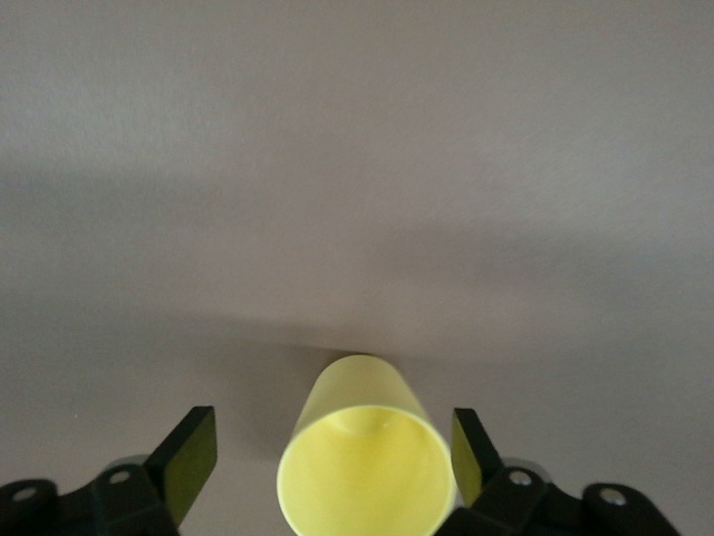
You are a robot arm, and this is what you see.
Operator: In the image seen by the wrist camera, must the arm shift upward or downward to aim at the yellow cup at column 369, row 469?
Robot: down
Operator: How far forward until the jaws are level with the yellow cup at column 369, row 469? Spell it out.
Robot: three inches
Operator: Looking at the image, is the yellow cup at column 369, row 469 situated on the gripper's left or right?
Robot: right
